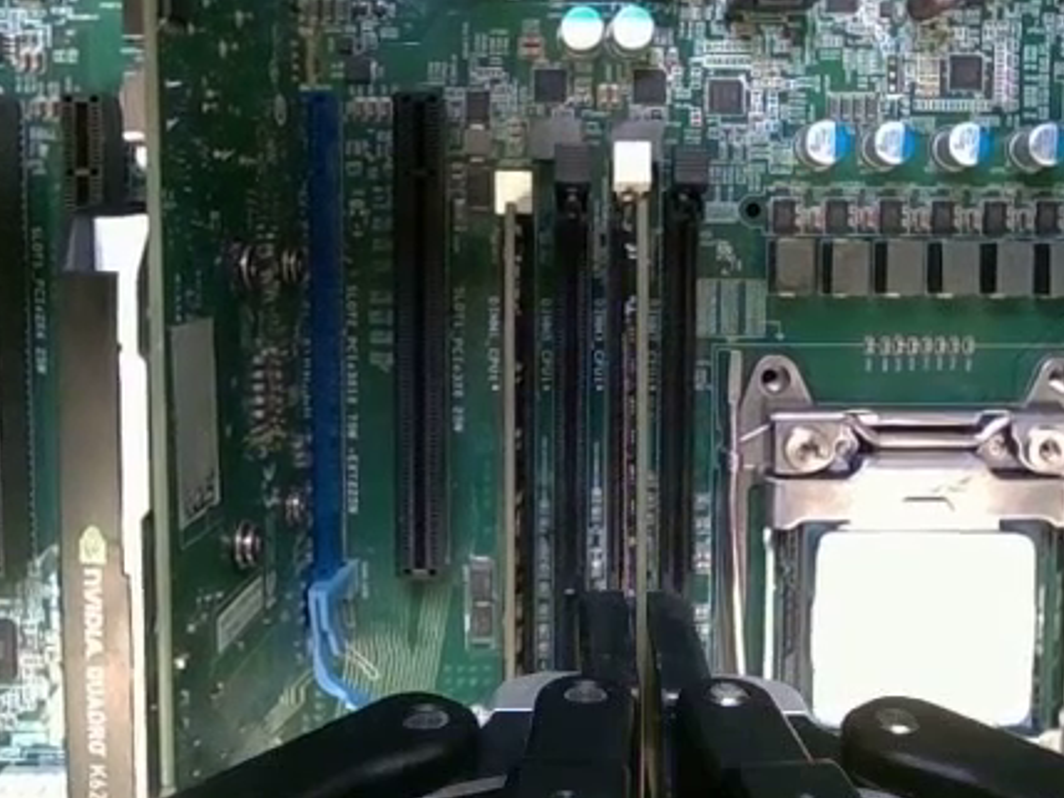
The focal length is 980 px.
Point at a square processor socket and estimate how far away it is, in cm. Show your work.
Pixel: (955, 645)
Endpoints: (811, 627), (1035, 627)
Size in pixels = 1035 - 811 = 224 px
Physical size ≈ 4.3 cm
Distance = focal length · physical size / size in pixels = 980 · 4.3 / 224 = 18.8 cm
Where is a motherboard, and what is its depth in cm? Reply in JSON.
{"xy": [389, 224], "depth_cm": 18.7}
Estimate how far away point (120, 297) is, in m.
0.119
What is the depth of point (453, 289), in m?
0.187
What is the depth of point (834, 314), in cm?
18.8
